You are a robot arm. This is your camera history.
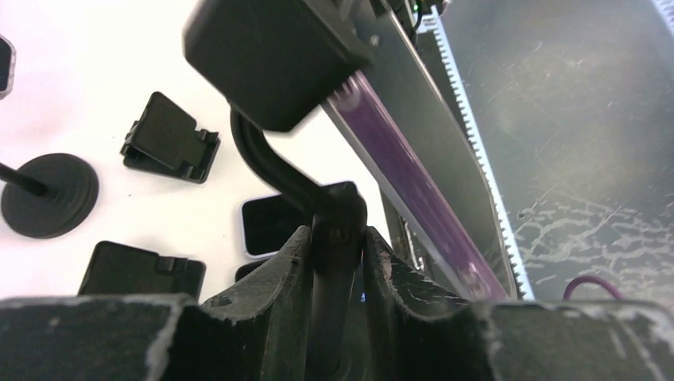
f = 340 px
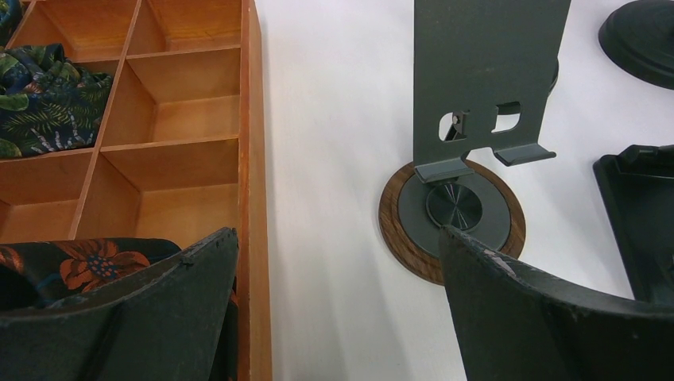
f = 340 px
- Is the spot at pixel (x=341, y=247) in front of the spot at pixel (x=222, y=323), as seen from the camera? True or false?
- false
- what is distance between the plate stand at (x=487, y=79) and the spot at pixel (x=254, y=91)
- 15.6 centimetres
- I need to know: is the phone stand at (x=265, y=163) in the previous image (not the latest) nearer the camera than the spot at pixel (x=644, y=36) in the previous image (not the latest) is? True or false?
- true
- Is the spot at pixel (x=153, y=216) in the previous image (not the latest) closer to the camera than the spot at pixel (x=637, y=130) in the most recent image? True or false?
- false
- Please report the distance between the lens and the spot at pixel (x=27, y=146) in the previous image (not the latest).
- 46.5 centimetres
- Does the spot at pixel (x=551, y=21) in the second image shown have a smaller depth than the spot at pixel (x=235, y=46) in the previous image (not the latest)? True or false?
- false
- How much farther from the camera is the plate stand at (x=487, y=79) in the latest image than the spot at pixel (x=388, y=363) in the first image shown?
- 8.0 centimetres
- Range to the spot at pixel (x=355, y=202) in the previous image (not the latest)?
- 12.7 centimetres
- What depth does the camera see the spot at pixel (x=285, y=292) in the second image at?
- 20.2 centimetres
